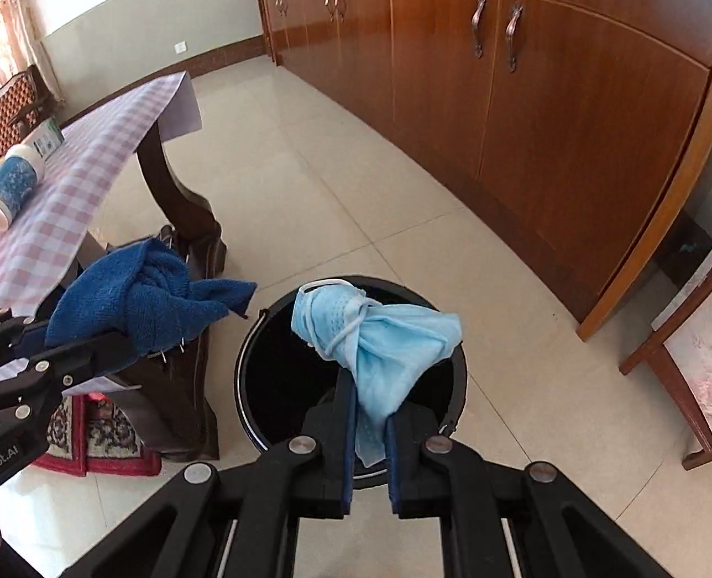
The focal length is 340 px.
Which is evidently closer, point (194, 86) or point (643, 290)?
point (643, 290)

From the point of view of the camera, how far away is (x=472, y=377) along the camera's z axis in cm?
56.7

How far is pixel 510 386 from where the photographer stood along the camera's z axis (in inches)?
21.57

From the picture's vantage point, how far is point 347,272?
0.736m

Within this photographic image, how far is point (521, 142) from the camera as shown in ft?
1.794

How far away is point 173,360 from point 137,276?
44.9 cm

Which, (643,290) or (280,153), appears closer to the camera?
(643,290)

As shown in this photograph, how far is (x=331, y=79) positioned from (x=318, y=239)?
88.0 cm

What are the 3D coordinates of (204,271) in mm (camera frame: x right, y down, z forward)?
(-309, -36, 645)

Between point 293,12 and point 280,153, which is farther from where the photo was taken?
point 293,12

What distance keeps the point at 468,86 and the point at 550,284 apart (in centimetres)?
46.2

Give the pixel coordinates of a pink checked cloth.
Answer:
[58, 208]

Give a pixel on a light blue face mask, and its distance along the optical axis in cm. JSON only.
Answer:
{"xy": [377, 346], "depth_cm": 10.8}

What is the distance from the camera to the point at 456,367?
1.082 ft

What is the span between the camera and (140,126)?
1.199 feet

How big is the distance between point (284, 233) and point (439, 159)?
456 mm

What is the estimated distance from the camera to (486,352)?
0.594 metres

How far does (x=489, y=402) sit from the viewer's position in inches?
21.06

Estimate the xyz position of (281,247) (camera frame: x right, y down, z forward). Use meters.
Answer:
(-0.180, -0.101, 0.803)
